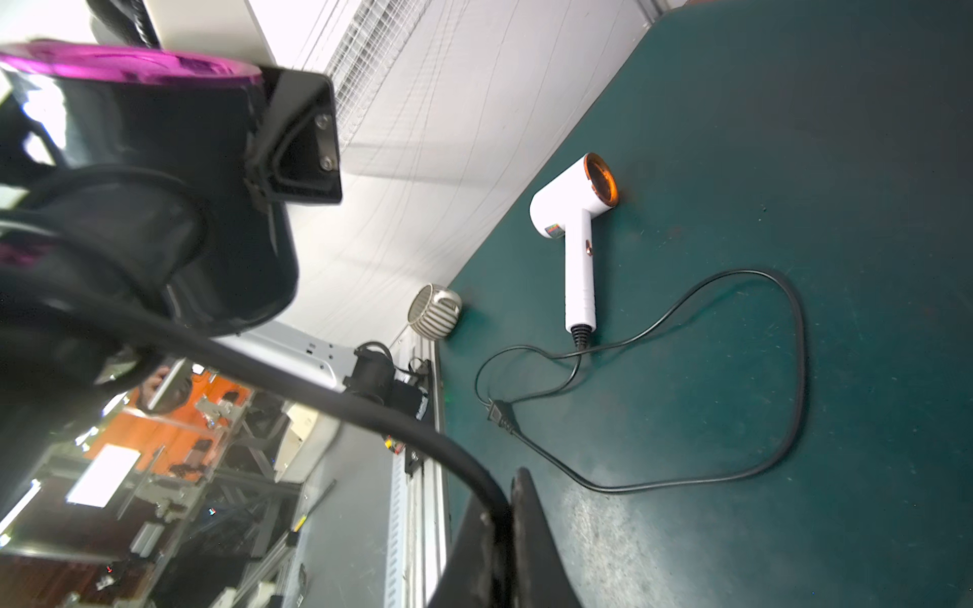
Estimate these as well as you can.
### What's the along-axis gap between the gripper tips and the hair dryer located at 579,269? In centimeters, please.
33.7 centimeters.

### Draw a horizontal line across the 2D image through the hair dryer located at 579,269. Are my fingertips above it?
No.

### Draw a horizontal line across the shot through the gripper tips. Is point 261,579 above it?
No.

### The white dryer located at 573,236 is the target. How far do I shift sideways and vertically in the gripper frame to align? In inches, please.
3.8 inches right and 1.9 inches down.

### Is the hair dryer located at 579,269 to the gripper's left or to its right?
Right.

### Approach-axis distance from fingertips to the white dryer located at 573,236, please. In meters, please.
0.377 meters.

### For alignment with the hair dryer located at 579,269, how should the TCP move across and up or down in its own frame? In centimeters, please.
9.9 centimeters right and 7.6 centimeters down.

